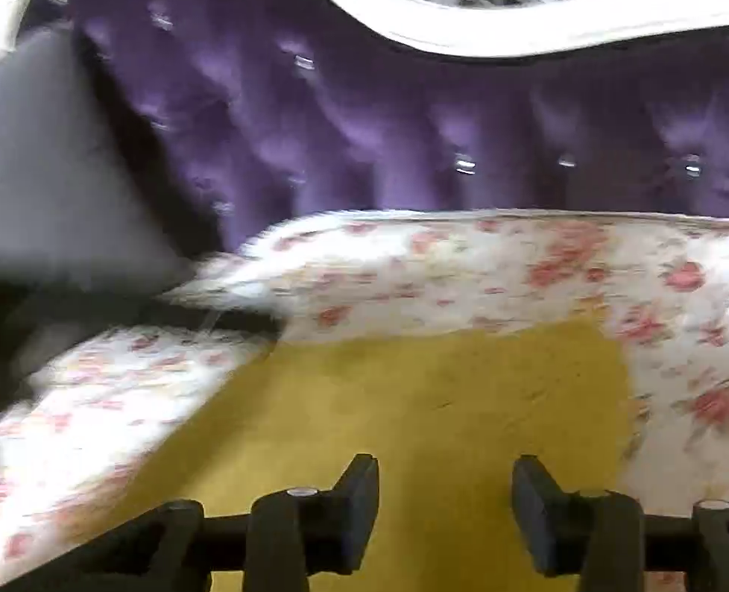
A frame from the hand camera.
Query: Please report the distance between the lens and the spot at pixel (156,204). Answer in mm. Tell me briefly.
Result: Close to 556 millimeters.
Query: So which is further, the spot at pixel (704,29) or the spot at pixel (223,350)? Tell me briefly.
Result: The spot at pixel (223,350) lies farther out.
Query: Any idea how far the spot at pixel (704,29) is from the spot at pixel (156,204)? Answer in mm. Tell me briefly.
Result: About 518 millimeters, straight-line.
